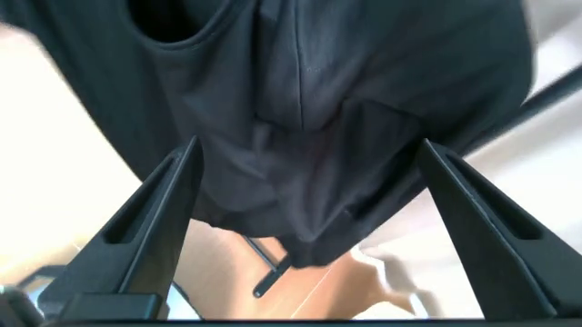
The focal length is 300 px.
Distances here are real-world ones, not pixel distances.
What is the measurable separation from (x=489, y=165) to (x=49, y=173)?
1.384 metres

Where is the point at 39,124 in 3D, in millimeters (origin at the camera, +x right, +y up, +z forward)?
(-961, 149, 1116)

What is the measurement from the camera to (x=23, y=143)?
1.073 meters

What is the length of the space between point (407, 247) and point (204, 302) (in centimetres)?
75.0

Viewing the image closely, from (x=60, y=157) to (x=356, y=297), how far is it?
4.245ft

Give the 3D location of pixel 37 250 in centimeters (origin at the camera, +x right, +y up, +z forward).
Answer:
(-82.4, -28.6, 94.9)

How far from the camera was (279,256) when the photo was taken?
1182mm

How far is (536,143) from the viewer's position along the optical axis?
0.564m

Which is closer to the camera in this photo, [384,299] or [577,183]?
[577,183]

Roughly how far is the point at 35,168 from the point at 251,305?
3.070 ft

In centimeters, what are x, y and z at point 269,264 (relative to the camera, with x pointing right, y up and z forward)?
(-7.6, -40.0, 115.6)

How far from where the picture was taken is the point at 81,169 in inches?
43.30

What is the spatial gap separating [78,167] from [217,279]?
2.211 ft

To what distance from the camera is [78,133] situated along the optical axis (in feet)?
3.772

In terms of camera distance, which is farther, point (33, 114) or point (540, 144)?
point (33, 114)

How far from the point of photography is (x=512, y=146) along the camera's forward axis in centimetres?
59.9

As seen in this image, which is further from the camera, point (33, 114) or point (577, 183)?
point (33, 114)

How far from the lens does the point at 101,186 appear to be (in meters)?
1.095

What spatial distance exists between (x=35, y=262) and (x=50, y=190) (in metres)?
0.248

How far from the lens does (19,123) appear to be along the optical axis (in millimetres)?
1096

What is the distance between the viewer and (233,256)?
3.732ft
